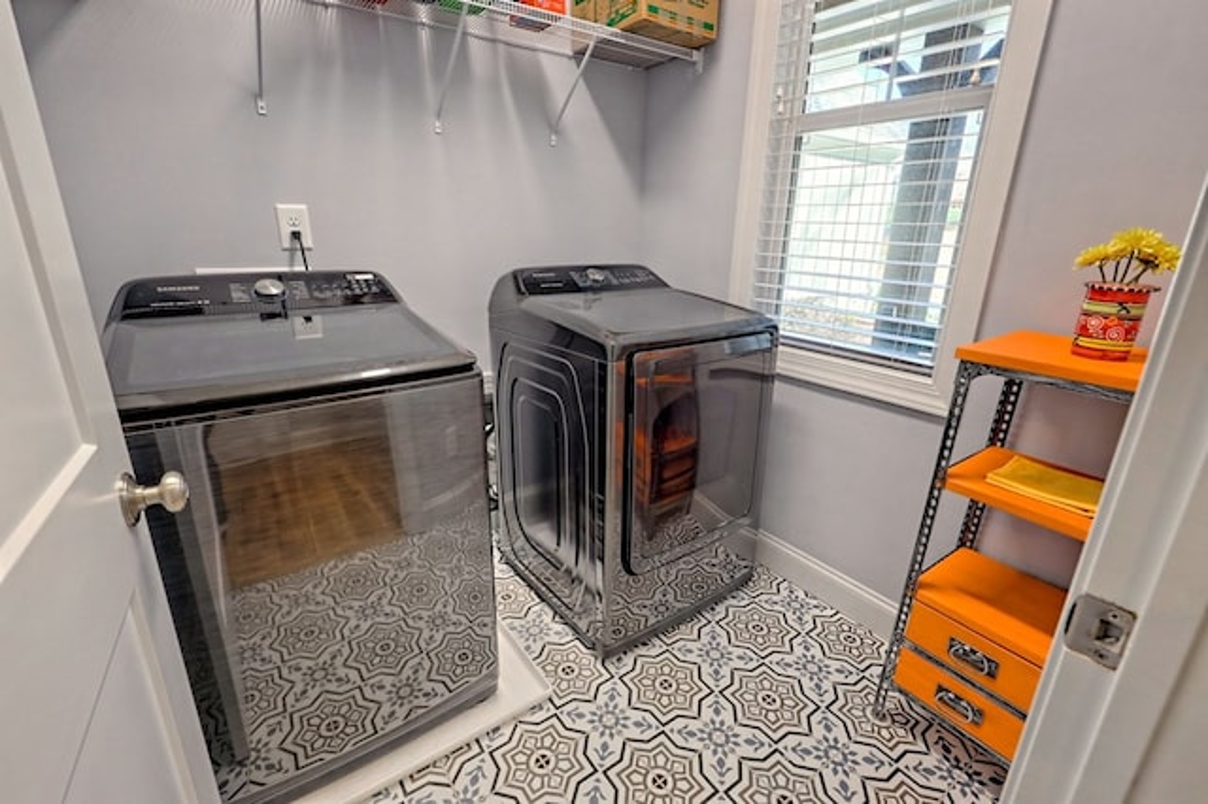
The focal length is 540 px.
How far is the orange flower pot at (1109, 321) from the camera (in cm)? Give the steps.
Opposite edges: (1121, 283), (1101, 359)
Real size: about 14.8 cm
Size in the image = sqrt((1121 - 1101)^2 + (359 - 283)^2) = 79 px
Distance from the camera = focal length * real size / size in the image = 540 * 14.8 / 79 = 101.2 cm
